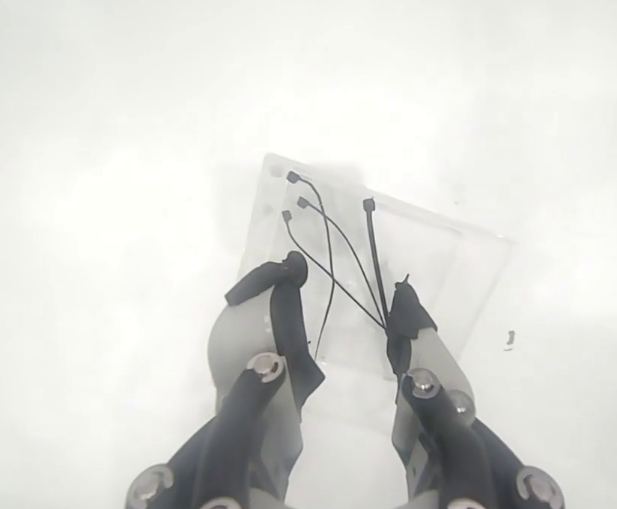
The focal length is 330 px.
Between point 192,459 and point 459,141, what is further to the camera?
point 459,141

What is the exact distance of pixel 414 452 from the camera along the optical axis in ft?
0.248

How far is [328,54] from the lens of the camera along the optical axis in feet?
0.504

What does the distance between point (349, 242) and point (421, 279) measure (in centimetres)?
4.1

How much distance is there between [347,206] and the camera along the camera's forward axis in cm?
16.2

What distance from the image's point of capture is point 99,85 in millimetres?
167

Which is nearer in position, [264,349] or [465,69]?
[264,349]

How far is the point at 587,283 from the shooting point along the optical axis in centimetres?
15.3

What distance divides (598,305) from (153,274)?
0.228 metres

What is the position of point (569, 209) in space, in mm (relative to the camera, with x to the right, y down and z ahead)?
(126, -21, 150)

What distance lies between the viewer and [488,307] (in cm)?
16.1

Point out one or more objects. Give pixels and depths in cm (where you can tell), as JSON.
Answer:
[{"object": "clear plastic plate", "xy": [463, 260]}, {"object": "table", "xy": [112, 94], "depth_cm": 16.7}]

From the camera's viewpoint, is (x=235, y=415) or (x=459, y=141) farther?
(x=459, y=141)

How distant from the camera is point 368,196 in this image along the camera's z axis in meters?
0.160

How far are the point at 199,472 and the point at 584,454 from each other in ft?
0.741

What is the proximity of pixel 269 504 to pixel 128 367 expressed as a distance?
157mm

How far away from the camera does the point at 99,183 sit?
0.173 meters

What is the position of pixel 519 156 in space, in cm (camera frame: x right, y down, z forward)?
(9.7, -4.4, 15.0)
